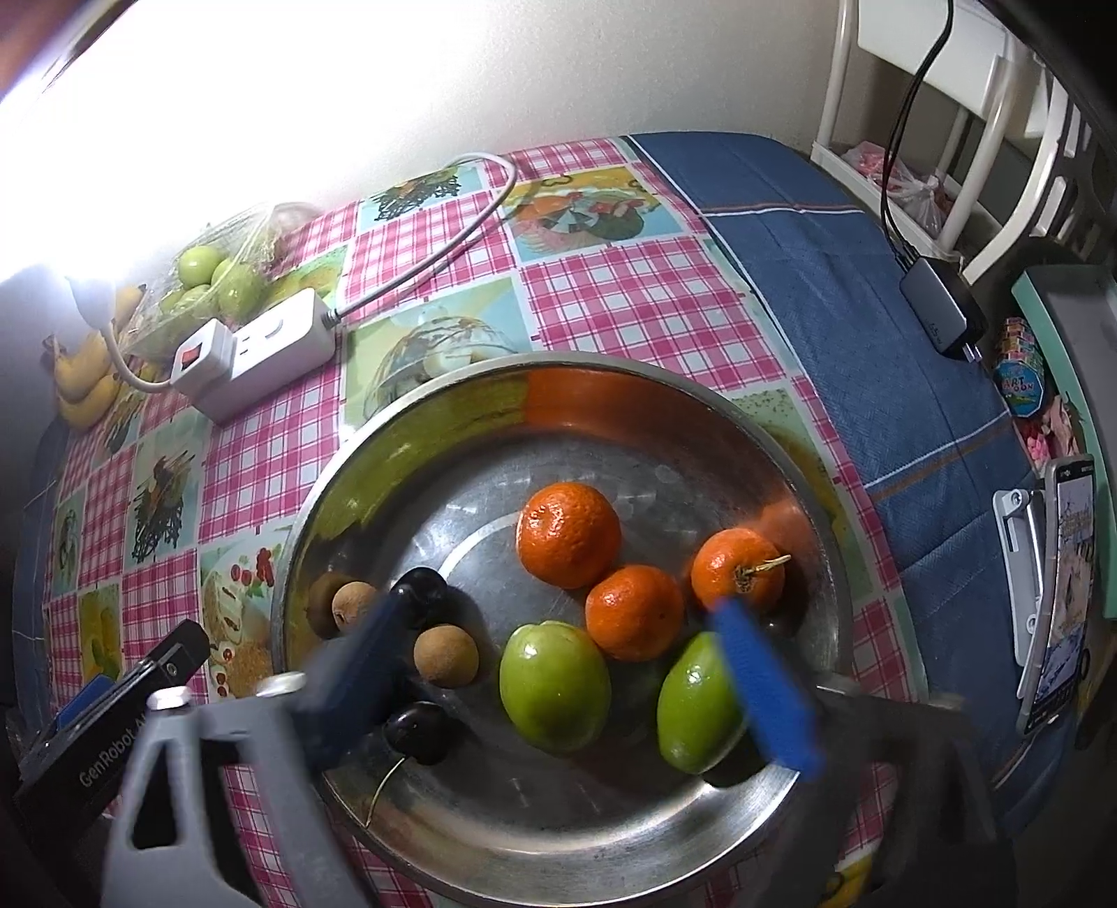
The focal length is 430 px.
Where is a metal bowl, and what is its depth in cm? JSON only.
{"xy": [502, 824], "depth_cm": 13.5}
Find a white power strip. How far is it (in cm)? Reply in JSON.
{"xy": [223, 370], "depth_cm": 20.5}
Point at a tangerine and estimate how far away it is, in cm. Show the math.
Pixel: (567, 528)
Endpoints: (519, 516), (618, 552)
Size in pixels = √((618 − 519)² + (552 − 516)²) = 105 px
Physical size ≈ 3.9 cm
Depth = focal length × physical size ÷ size in pixels = 430 × 3.9 ÷ 105 = 16.0 cm
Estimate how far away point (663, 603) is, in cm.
13.9
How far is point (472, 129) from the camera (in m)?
0.298
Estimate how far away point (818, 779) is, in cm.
4.6
